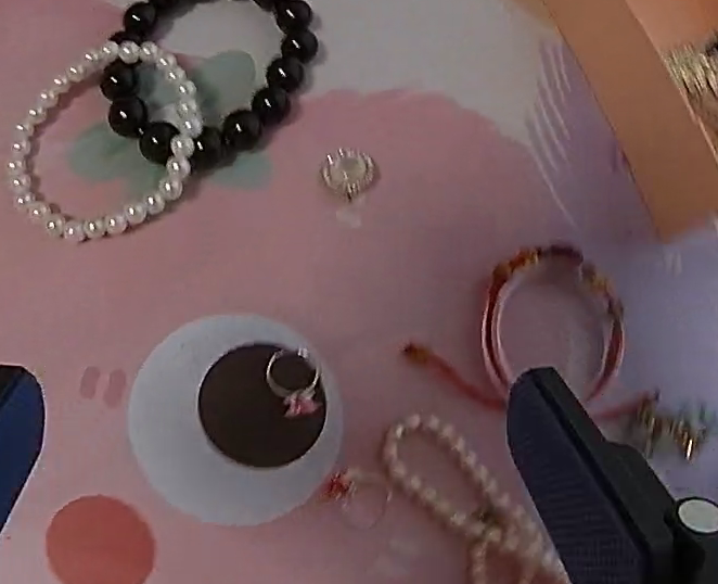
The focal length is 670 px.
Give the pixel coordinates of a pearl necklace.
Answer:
[488, 535]

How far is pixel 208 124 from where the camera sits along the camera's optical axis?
237 millimetres

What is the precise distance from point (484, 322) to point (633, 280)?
0.08m

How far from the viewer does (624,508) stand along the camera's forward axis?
0.08 m

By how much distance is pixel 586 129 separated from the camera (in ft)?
0.93

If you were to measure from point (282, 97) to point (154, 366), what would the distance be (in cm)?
10.6

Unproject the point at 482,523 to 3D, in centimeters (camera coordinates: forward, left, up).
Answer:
(22.0, -4.4, -8.0)

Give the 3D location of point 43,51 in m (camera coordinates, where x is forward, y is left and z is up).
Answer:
(0.228, 0.123, 0.092)

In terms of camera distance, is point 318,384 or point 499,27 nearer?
point 318,384

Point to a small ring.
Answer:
(293, 384)

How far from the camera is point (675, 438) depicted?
24.8 cm

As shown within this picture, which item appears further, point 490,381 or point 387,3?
point 387,3

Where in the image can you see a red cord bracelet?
[554, 321]

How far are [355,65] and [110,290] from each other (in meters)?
0.13

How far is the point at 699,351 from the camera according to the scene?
10.38 inches

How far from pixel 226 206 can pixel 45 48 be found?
0.327ft

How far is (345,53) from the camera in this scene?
261 mm

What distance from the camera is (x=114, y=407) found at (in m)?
0.20

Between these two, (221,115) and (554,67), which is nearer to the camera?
(221,115)

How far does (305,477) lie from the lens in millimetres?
210
